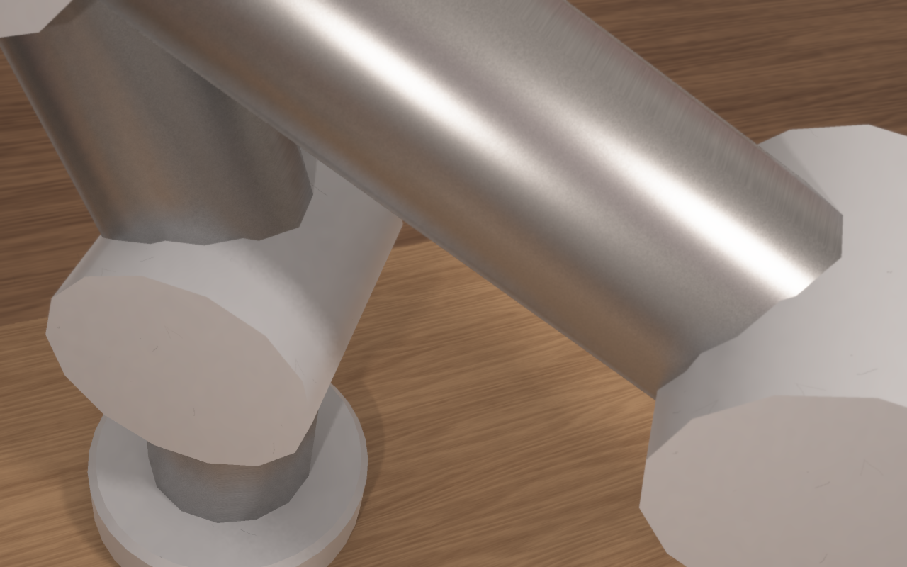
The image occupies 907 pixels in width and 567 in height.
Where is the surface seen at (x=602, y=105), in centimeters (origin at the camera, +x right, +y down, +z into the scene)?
(4.1, -4.9, 27.8)

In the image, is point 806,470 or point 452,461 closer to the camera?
point 806,470

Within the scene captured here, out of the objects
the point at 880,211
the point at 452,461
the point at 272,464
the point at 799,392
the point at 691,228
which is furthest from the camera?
the point at 452,461

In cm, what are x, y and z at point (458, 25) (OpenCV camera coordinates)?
(0.1, -6.9, 27.1)

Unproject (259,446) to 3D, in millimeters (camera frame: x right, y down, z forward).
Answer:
(-77, 64, 404)

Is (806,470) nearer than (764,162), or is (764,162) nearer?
(806,470)

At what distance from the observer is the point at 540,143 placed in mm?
274

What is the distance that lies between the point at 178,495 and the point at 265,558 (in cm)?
5.1

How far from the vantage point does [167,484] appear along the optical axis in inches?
19.33

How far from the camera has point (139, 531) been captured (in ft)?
1.595

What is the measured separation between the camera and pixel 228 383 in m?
0.380

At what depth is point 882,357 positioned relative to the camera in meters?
0.259

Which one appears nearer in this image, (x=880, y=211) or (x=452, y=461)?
(x=880, y=211)

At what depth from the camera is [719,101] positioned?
223.1cm

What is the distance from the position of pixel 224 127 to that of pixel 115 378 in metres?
0.118

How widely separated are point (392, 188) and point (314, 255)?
0.329ft

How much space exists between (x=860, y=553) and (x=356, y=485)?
0.286m

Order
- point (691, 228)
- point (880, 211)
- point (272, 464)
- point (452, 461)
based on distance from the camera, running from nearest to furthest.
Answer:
point (691, 228), point (880, 211), point (272, 464), point (452, 461)

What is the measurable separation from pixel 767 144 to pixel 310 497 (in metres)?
0.293

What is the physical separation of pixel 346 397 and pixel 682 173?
14.16 inches

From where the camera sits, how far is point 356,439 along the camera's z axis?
21.37 inches

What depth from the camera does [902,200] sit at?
30.5 centimetres

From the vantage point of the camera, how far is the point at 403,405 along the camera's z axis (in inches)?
23.86
